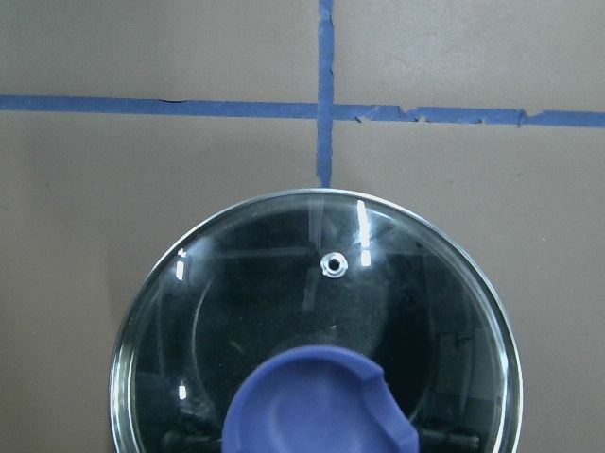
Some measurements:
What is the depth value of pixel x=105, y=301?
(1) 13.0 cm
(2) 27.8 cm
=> 2
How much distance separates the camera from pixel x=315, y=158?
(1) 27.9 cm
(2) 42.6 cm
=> 1
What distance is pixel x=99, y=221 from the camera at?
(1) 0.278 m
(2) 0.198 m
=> 1
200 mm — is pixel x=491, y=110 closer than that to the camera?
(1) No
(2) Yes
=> 1
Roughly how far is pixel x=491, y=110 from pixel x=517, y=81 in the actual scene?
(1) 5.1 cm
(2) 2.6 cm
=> 2
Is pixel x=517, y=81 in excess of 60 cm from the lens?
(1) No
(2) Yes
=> 1
